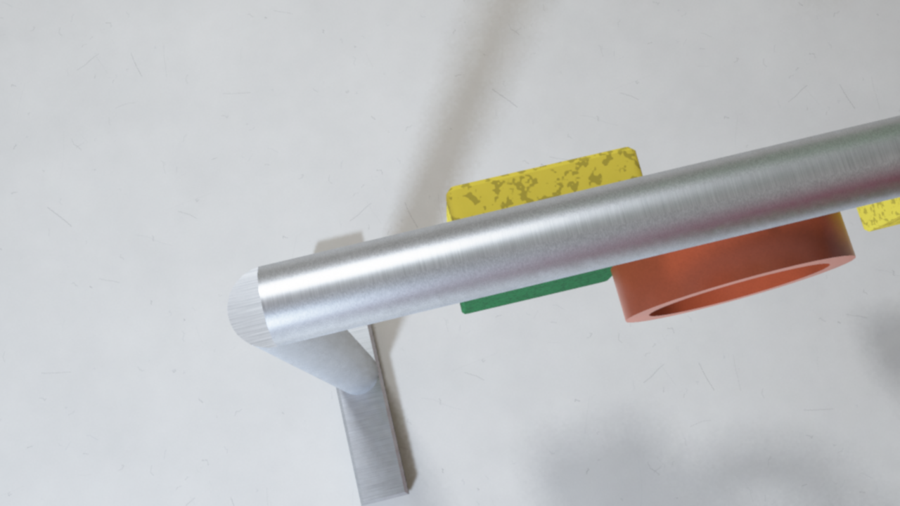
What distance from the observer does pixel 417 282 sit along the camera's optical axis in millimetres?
291

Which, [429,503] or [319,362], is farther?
[429,503]

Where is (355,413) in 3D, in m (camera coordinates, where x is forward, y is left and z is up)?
(0.576, 0.059, -0.100)

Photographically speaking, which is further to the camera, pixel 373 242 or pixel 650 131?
pixel 650 131

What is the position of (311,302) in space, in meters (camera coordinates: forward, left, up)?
(0.289, 0.044, -0.016)

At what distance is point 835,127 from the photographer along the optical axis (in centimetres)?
62.7

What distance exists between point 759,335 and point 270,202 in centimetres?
33.4

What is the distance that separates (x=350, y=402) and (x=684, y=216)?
33.1 cm

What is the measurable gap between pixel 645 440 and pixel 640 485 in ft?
0.091

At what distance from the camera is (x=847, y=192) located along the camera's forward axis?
0.300m

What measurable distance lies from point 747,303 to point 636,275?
10.30 inches

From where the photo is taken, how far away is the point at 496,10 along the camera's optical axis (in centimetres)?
64.5

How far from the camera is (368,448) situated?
0.572 metres

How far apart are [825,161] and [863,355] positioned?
34.5 centimetres

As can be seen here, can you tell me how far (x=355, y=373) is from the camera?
0.472 meters

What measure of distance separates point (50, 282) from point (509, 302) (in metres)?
0.341

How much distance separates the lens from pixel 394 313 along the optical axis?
0.974ft

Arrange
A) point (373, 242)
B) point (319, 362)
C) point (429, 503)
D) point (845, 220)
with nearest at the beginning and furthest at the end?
point (373, 242) < point (319, 362) < point (429, 503) < point (845, 220)

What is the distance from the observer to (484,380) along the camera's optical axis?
0.592 metres

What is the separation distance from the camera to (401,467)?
57.0cm

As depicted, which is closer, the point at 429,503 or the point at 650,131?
the point at 429,503

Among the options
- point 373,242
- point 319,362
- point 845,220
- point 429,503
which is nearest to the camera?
point 373,242

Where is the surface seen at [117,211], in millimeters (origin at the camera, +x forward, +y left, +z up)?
(615, 222, 27)
